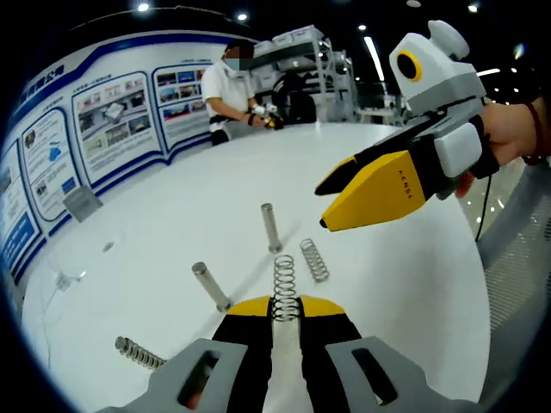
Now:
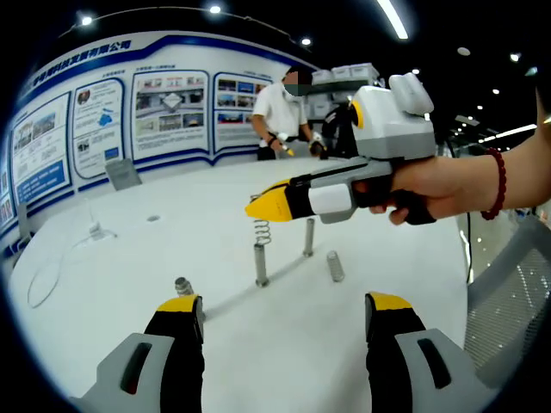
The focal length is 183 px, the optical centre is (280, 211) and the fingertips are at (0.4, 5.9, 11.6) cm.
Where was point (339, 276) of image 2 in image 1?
[321, 273]
